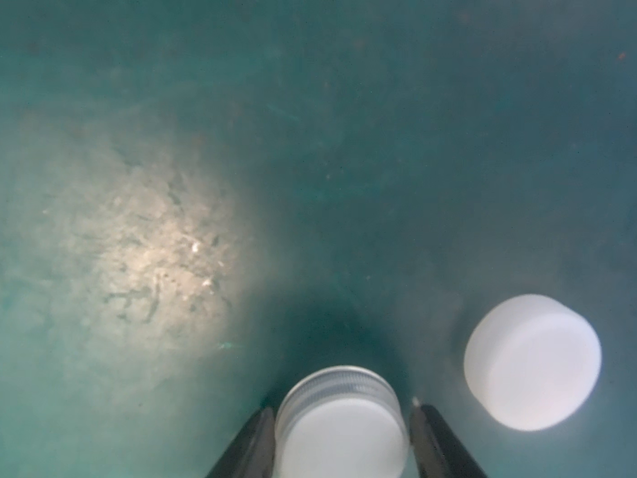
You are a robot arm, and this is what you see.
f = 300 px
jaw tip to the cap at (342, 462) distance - 0.012 meters
